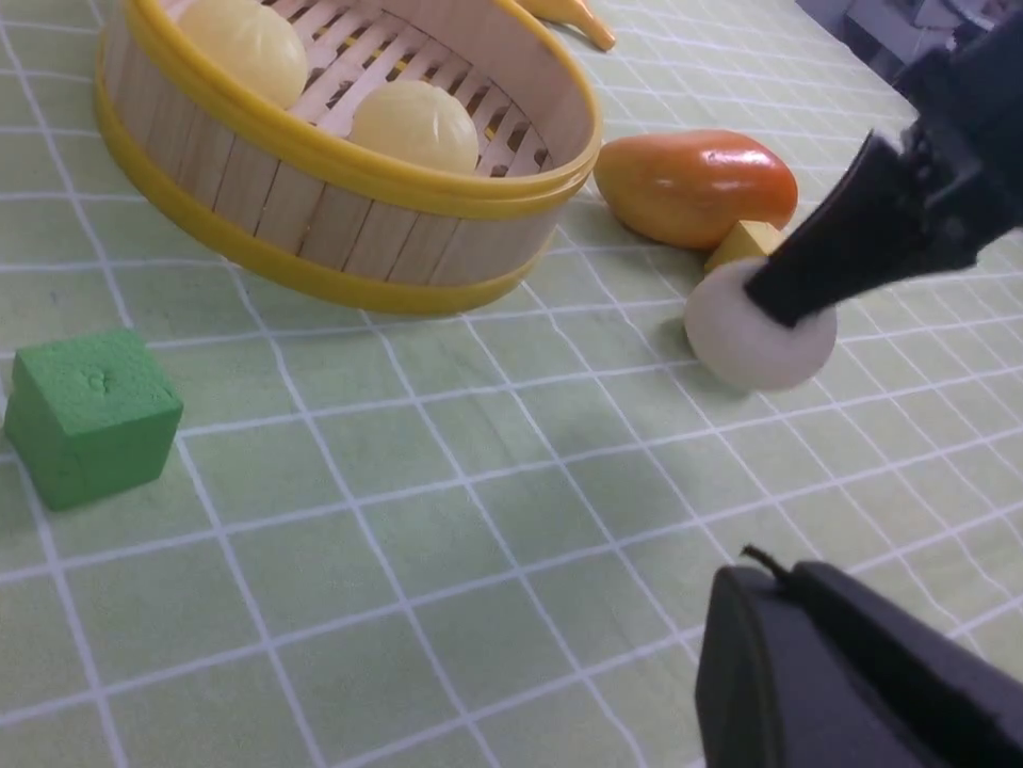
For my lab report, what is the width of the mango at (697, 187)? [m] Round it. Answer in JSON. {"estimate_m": 0.06}
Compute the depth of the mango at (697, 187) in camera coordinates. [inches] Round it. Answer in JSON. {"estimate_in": 20}
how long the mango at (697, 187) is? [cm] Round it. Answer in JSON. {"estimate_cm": 11}
